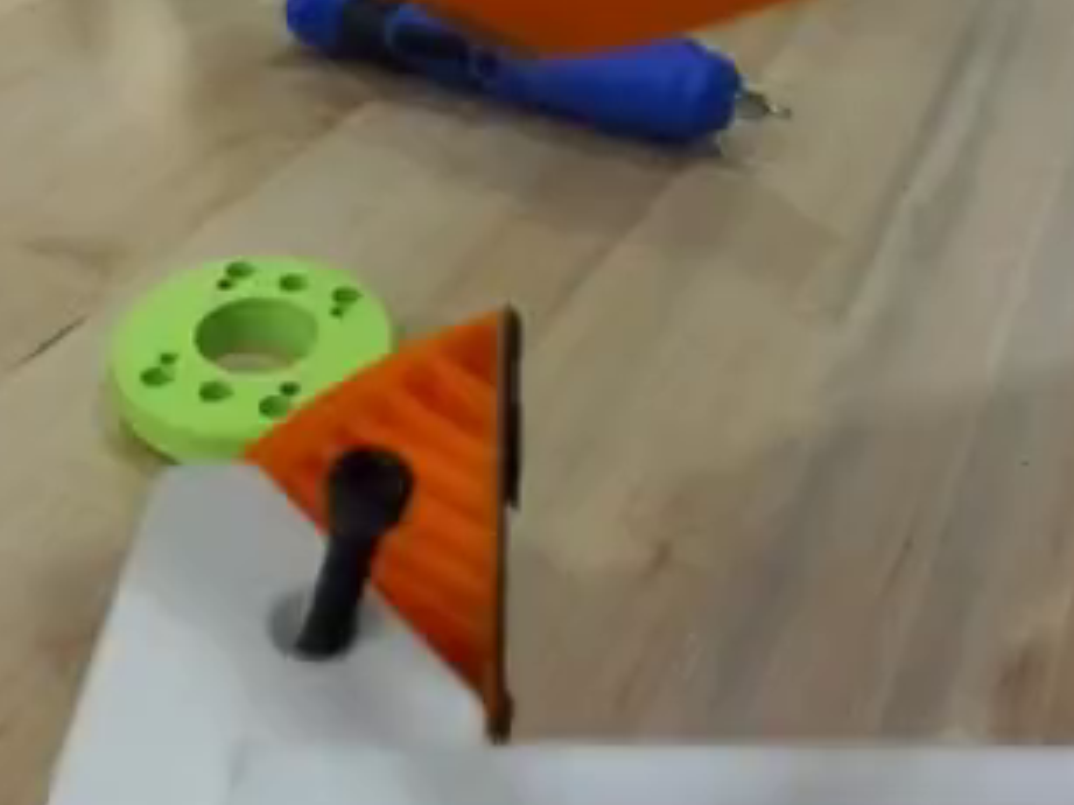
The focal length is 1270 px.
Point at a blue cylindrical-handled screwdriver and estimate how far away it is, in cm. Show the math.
Pixel: (659, 92)
Edge pixels: (288, 14), (779, 112)
Span in pixels = √((779 - 288)² + (112 - 14)²) = 501 px
Actual span ≈ 23.0 cm
Depth = focal length × actual span / span in pixels = 1270 × 23.0 / 501 = 58.3 cm
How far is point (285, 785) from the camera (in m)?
0.116
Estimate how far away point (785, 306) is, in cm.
47.7
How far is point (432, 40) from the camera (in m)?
0.561
